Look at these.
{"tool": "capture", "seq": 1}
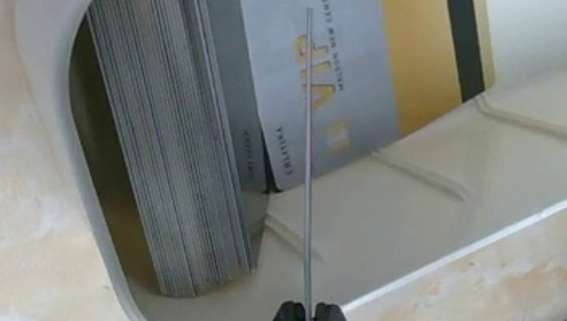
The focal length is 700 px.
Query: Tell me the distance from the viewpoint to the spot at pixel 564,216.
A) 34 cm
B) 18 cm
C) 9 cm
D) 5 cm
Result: A
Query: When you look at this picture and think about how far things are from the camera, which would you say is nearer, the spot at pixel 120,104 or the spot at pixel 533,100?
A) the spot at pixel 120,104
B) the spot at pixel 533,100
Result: A
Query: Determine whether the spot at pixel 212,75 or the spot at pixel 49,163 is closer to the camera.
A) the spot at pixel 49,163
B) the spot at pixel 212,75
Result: B
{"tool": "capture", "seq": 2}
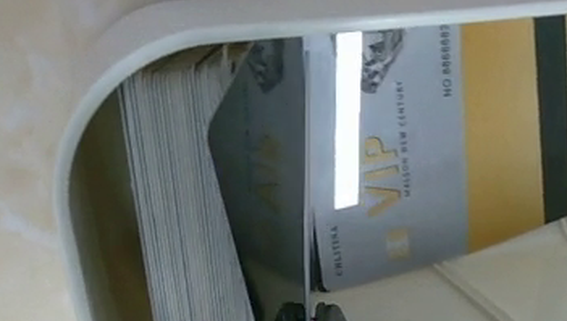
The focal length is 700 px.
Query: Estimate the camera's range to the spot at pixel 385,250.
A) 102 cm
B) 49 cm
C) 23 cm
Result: C
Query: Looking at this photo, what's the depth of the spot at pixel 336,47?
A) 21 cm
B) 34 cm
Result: A
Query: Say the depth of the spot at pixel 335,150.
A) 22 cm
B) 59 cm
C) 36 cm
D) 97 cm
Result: A
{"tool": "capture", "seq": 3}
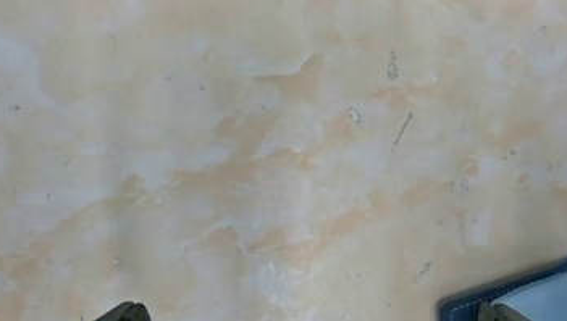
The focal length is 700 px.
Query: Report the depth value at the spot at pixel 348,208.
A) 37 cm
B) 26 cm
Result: B
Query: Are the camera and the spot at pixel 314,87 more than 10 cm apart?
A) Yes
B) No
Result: A
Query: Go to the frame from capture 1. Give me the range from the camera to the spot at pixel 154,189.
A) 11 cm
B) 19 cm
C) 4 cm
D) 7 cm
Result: B
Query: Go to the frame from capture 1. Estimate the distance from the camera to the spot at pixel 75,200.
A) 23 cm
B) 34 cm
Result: A
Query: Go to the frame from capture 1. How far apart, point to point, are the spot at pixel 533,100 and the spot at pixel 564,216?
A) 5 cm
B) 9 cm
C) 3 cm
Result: B
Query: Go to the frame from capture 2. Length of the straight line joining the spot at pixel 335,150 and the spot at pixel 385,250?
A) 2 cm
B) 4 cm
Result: B
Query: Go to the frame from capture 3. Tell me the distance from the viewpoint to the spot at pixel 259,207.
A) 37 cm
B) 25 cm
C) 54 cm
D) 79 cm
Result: B
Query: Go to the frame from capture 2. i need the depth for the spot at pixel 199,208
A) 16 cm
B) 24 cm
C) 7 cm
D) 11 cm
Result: A
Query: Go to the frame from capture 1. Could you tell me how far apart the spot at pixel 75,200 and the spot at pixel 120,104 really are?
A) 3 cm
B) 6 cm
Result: B
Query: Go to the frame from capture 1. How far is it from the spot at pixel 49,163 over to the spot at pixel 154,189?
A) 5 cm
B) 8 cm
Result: A
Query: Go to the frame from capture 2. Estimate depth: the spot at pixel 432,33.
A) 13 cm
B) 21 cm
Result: B
